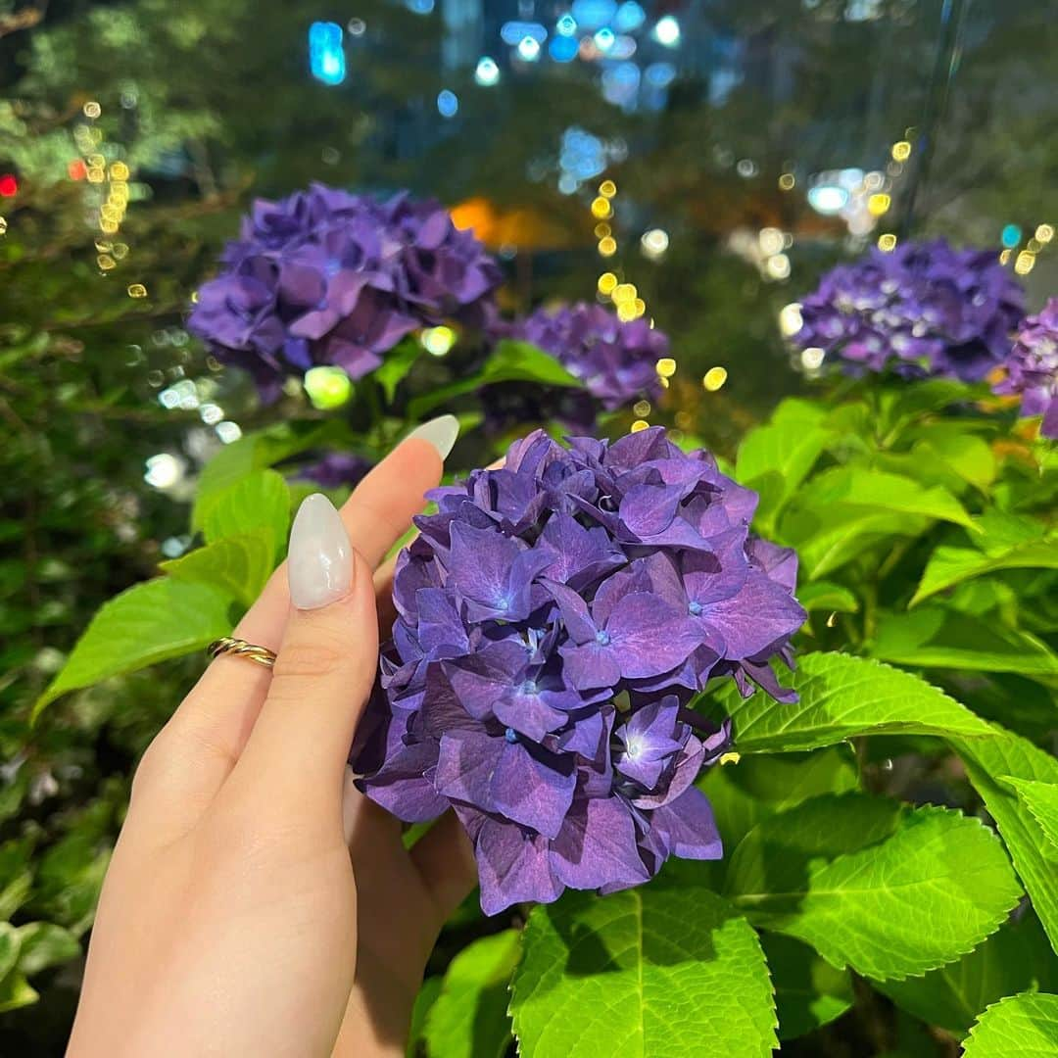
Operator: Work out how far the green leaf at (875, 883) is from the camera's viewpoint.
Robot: ~31 centimeters
